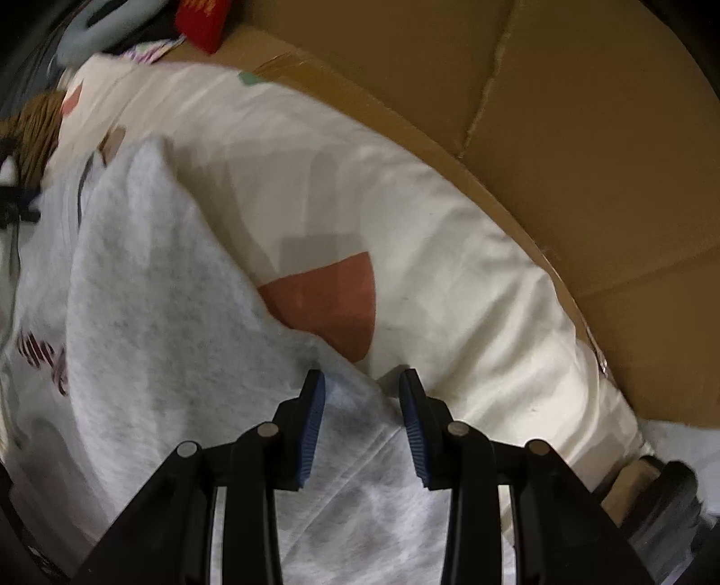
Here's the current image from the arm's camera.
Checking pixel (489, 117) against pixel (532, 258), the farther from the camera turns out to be pixel (532, 258).
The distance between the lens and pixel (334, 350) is 0.115 m.
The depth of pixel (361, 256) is 0.135 m.
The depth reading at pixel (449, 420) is 0.084 m.
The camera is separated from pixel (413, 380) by 0.105 m.
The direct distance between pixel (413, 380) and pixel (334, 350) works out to 0.035 m.
